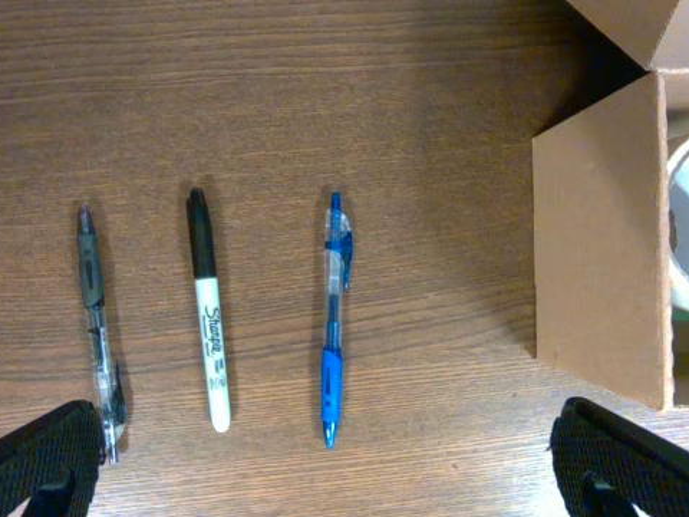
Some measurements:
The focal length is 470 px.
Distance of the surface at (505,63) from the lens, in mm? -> 281mm, roughly.
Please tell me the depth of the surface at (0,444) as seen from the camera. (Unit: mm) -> The depth is 71mm.
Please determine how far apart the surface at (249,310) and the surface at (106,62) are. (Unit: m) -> Estimated: 0.166m.
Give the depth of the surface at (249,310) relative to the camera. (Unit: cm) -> 26.8cm from the camera.
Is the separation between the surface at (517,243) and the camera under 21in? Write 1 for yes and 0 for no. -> 1
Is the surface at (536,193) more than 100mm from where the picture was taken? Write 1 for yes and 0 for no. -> 1
